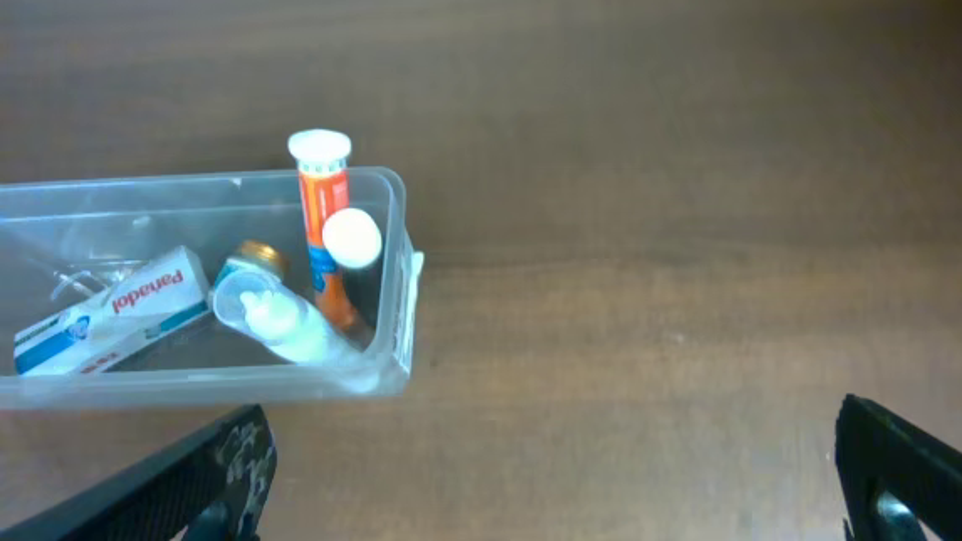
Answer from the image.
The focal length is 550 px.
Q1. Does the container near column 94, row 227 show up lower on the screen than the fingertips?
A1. No.

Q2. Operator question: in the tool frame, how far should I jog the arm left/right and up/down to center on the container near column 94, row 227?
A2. To line the gripper up with the container near column 94, row 227 in its own frame, it should move 31 centimetres to the left and 8 centimetres down.

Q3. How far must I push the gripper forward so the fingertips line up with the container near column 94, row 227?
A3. Roughly 27 centimetres ahead of the tips.

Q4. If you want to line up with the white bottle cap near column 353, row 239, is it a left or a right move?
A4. Left, judging by the image.

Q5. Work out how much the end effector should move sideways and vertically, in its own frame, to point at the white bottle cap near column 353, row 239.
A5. The gripper should go 10 centimetres to the left and 6 centimetres down.

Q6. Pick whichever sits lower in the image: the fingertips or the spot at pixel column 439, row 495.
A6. In the image, the spot at pixel column 439, row 495 appears lower than the fingertips.

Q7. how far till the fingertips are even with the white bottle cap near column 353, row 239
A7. 21 centimetres from the fingertips.

